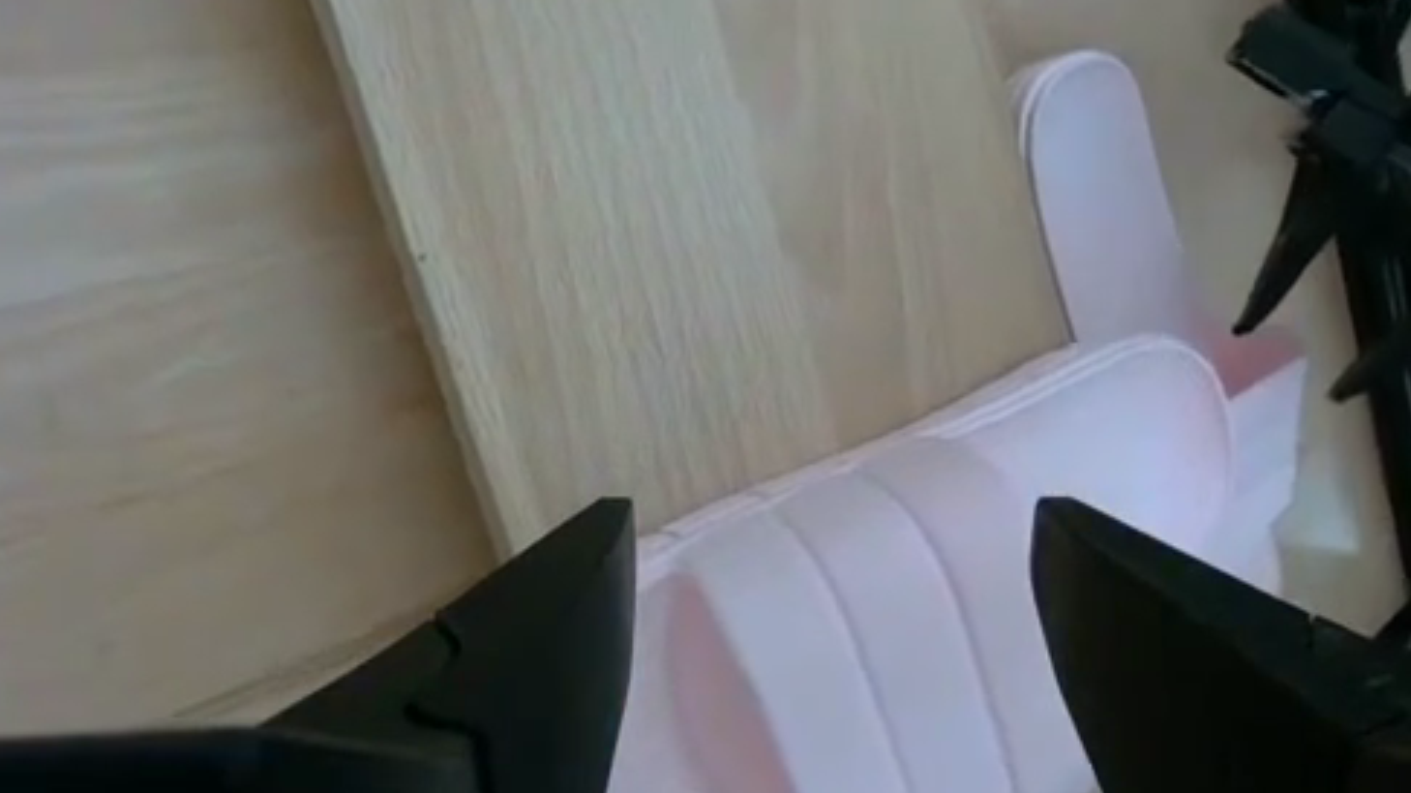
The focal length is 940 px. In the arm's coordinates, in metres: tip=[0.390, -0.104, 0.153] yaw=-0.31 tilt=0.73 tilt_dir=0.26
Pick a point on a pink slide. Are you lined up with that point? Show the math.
Pink slide: pixel (849, 739)
Spot straight below the gripper: (480, 465)
Gap right in the picture ≈ 0.053 m
Gap up in the picture ≈ -0.053 m
Picture right, in the arm's axes = (cos(yaw), sin(yaw)) = (cos(-0.31), sin(-0.31)) = (0.952, -0.305)
Picture up, in the arm's axes = (-sin(yaw), cos(yaw)) = (0.305, 0.952)
Move = gap right · picture right + gap up · picture up = 0.053 · (0.952, -0.305) + (-0.053) · (0.305, 0.952) = (0.034, -0.067) m
Goal = tip + move = (0.390, -0.104) + (0.034, -0.067) = (0.424, -0.171) m
Distance to move = √(0.034² + (-0.067)²) = 0.075 m
Lined up (within 0.02 m)? 0.075 ≥ 0.02, so no
